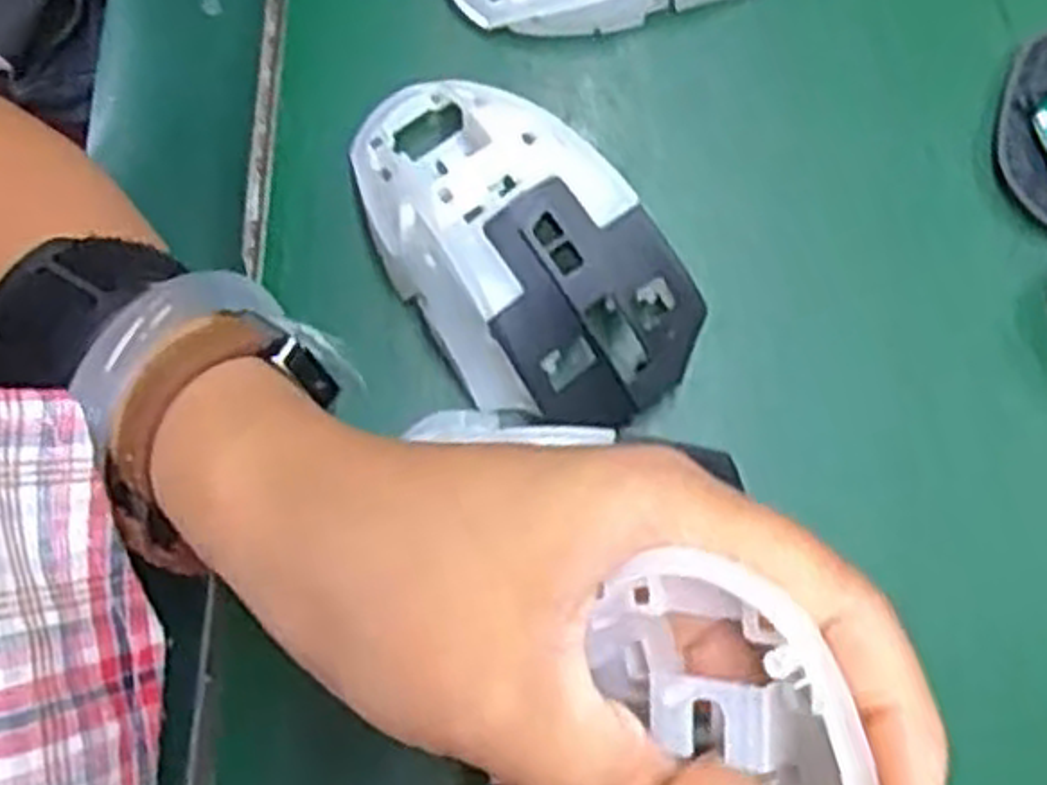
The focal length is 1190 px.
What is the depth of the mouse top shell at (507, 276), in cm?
32.7
